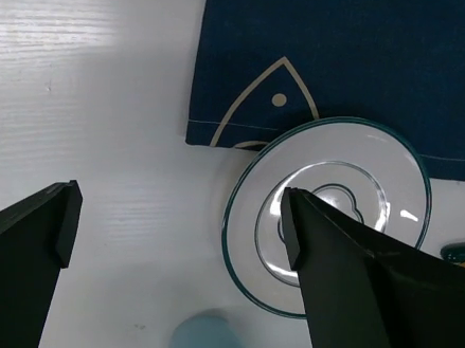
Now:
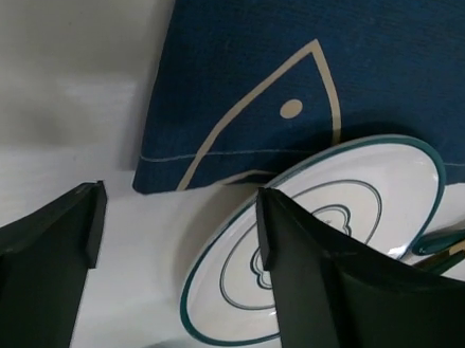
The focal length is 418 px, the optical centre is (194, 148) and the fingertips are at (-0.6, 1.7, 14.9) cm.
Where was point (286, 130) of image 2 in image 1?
[279, 115]
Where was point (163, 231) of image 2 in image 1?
[211, 184]
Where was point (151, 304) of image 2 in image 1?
[207, 259]
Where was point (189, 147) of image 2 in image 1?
[216, 116]
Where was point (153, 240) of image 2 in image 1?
[201, 192]
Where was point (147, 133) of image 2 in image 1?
[191, 104]
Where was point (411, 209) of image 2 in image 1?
[410, 197]
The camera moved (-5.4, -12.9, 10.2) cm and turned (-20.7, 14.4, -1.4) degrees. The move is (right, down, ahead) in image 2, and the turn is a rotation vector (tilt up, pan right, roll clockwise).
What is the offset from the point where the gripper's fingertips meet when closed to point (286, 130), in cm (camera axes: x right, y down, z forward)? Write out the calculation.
In image 1: (279, 115)
Lens distortion: small
Without the rotation = (279, 115) rotated by (20.7, -14.4, 1.4) degrees = (178, -46)
Parallax in y = -46 - 130 = -176 px
Pixels from centre = -46 - 148 = -194 px
Depth = (focal length * move down - pixels from centre * move ahead) / parallax = (418 * (-12.9) - (-194) * 10.2) / (-176) = (-5392.2 - (-1978.8)) / (-176) = -3413.4 / (-176) = 19.4 cm
Right of the camera = (x - centre x) * depth / focal length = (286 - 194) * 19.4 / 418 = 4.3 cm
Down from the camera = (y - centre y) * depth / focal length = (130 - 148) * 19.4 / 418 = -0.8 cm
Offset = (right, down, depth) - fingertips = (4.3, -0.8, 19.4) - (-0.6, 1.7, 14.9) = (4.9, -2.5, 4.5) cm
Between the fingers? no
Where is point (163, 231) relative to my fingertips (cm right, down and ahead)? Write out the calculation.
In image 1: (211, 184)
Lens distortion: small
Without the rotation = (211, 184) rotated by (20.7, -14.4, 1.4) degrees = (103, 27)
Parallax in y = 27 - 231 = -204 px
Pixels from centre = 27 - 148 = -121 px
Depth = (focal length * move down - pixels from centre * move ahead) / parallax = (418 * (-12.9) - (-121) * 10.2) / (-204) = (-5392.2 - (-1234.2)) / (-204) = -4158 / (-204) = 20.4 cm
Right of the camera = (x - centre x) * depth / focal length = (163 - 194) * 20.4 / 418 = -1.5 cm
Down from the camera = (y - centre y) * depth / focal length = (231 - 148) * 20.4 / 418 = 4.1 cm
Offset = (right, down, depth) - fingertips = (-1.5, 4.1, 20.4) - (-0.6, 1.7, 14.9) = (-0.9, 2.4, 5.5) cm
Between the fingers? no
